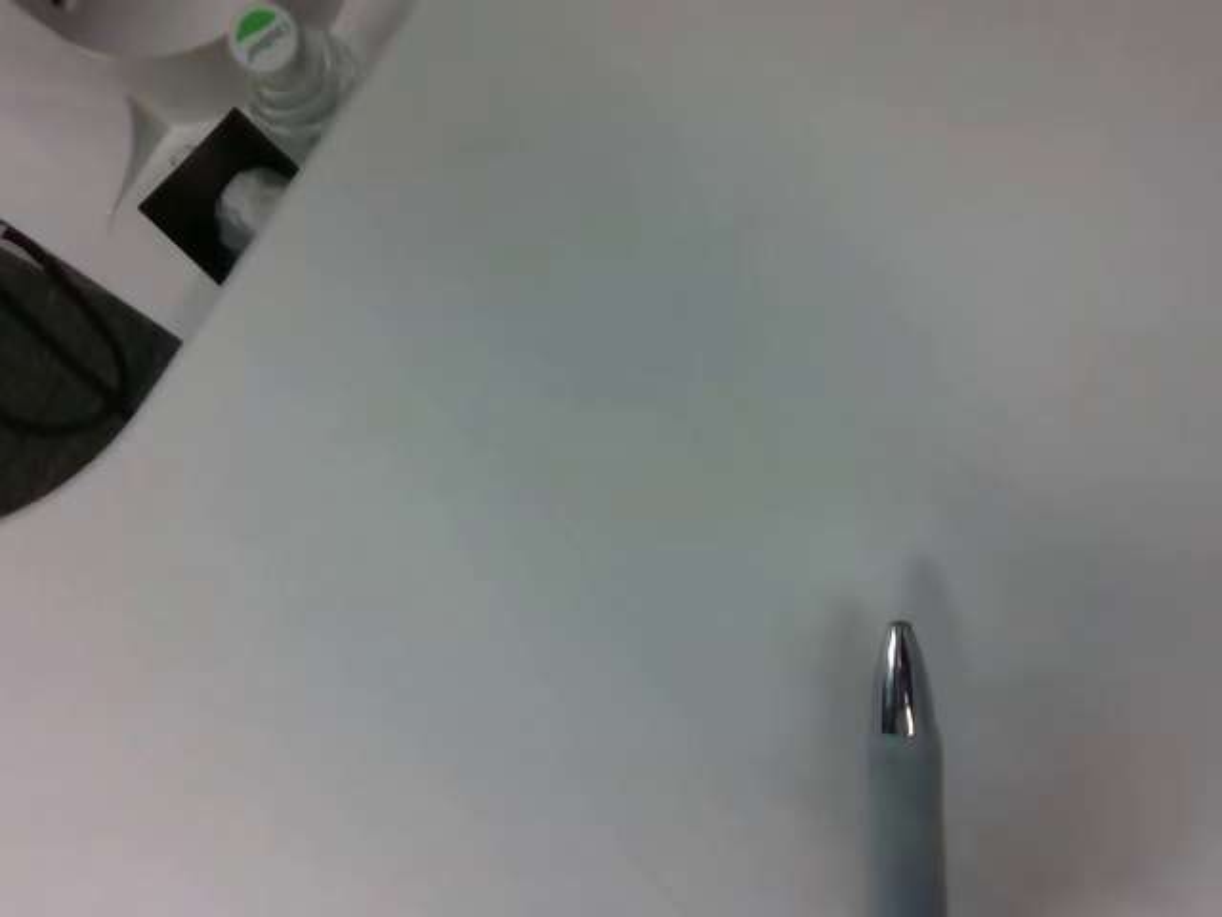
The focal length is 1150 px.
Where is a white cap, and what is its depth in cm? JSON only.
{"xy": [264, 37], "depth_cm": 52.4}
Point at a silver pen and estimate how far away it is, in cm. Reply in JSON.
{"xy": [909, 717], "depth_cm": 19.2}
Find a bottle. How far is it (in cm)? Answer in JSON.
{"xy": [302, 71], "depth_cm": 54.4}
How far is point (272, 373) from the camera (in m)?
0.192
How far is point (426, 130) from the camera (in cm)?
19.1
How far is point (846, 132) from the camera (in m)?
0.193
